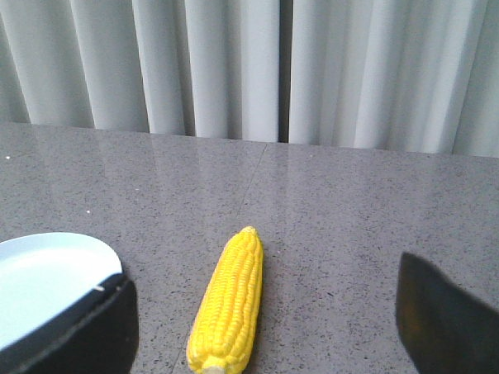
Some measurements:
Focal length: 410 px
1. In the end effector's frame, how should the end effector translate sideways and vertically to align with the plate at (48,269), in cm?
Left: 23.0 centimeters and down: 16.2 centimeters
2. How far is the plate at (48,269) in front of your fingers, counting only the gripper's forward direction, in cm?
About 27.5 centimeters
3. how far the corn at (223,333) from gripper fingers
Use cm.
About 20.9 centimeters
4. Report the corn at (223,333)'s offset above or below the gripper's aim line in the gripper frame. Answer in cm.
Down: 14.0 centimeters
